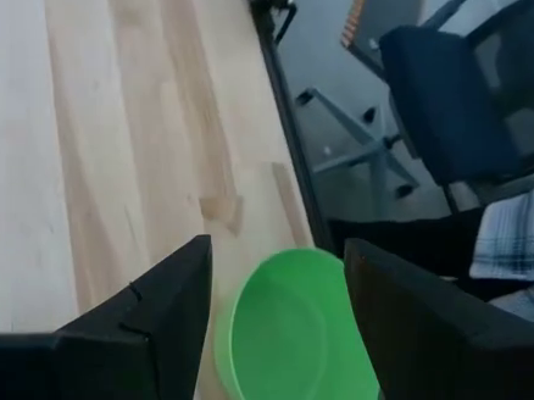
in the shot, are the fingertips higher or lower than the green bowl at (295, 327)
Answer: higher
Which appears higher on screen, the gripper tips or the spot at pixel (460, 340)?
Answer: the gripper tips
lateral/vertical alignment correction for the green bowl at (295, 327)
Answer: 29 mm to the right; 149 mm down
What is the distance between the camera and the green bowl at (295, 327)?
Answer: 300 mm
